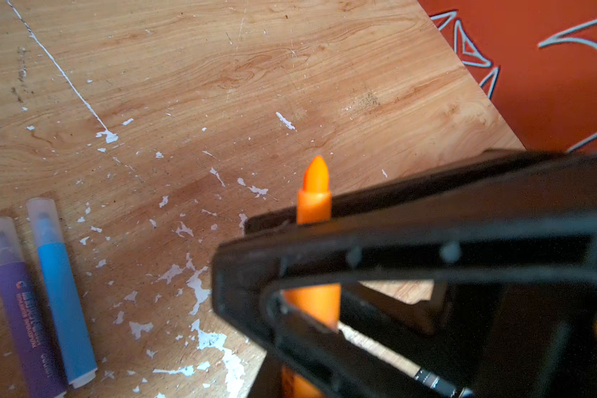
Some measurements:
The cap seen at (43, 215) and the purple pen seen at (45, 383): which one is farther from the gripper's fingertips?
the cap
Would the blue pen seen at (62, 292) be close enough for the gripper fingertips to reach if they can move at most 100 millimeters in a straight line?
no
